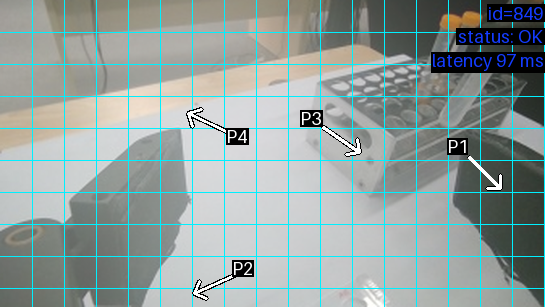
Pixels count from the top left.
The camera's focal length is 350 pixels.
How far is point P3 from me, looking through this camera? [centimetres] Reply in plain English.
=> The camera sees point P3 at a depth of 32.6 cm.
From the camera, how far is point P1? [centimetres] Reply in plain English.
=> In this image, the depth of point P1 is roughly 8.4 cm.
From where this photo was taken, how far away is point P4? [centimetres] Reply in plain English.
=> The depth at point P4 is 41.4 cm.
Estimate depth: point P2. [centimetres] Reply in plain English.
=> Point P2 appears at a camera distance of 24.6 cm.
